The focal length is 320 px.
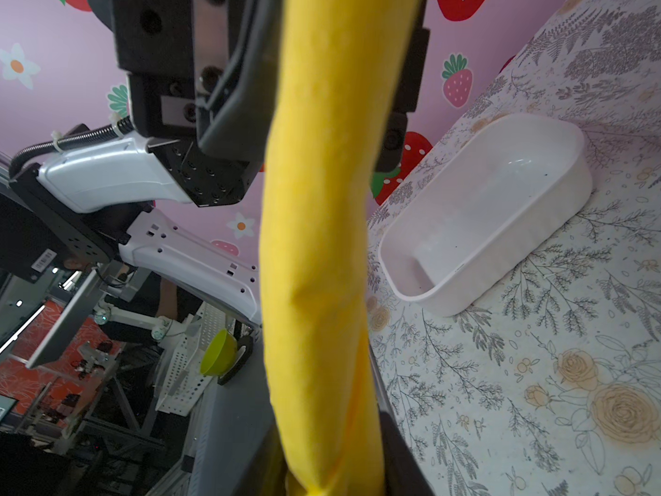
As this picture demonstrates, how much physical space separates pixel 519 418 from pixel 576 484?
0.05 m

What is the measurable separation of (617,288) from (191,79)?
0.34 metres

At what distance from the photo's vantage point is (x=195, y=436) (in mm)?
736

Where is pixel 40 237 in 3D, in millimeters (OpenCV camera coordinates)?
(-653, -21, 711)

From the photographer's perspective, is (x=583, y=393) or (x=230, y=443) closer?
(x=583, y=393)

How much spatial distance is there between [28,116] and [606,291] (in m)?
0.89

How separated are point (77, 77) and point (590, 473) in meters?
0.83

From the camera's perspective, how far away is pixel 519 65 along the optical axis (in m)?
0.56

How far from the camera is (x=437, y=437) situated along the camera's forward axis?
12.38 inches

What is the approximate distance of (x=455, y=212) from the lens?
0.46 m

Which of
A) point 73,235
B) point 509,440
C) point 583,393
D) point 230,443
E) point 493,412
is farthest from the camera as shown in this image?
point 230,443

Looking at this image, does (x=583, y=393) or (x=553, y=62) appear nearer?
(x=583, y=393)

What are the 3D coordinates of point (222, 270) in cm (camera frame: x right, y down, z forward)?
(-13.8, 2.7, 40.5)

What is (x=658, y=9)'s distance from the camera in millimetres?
392

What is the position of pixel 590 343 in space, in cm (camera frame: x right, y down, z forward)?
(21.7, 7.4, 26.0)

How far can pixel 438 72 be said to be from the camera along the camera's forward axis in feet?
2.10

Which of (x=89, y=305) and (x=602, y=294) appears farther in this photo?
(x=89, y=305)

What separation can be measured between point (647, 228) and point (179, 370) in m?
0.95

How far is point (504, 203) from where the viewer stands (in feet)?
1.34

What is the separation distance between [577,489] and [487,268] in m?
0.18

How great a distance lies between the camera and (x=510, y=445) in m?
0.26

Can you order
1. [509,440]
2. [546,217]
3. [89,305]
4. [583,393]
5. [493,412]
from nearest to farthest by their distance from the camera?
1. [583,393]
2. [509,440]
3. [493,412]
4. [546,217]
5. [89,305]

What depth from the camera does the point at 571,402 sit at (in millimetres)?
248
